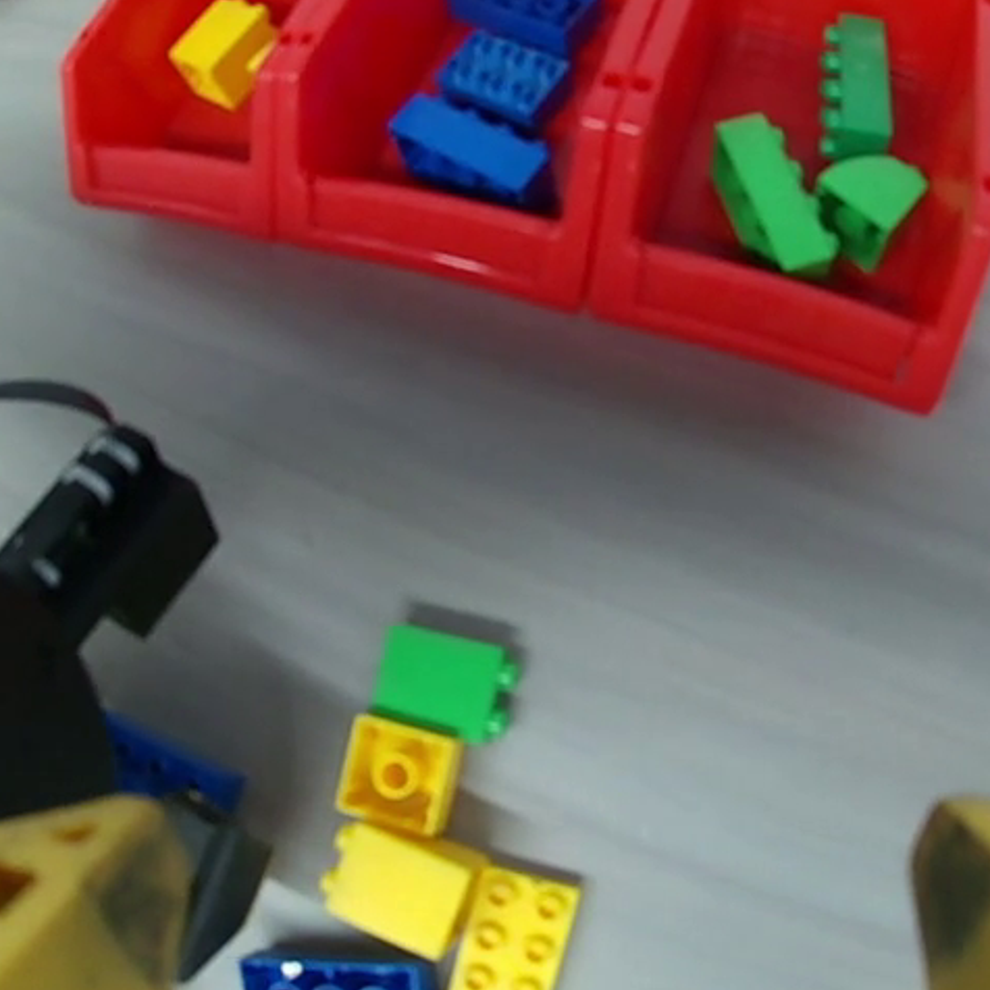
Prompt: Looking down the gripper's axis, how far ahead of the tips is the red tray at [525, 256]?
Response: 219mm.

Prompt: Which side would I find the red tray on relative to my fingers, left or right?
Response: Left.

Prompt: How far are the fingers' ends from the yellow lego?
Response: 367mm.

